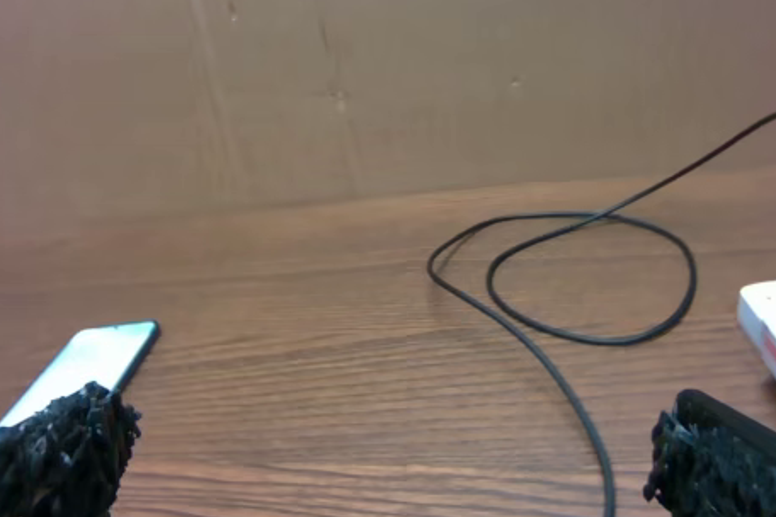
Operator: distance from fingertips to the phone? Say it as you would aloud.
Robot: forty-two centimetres
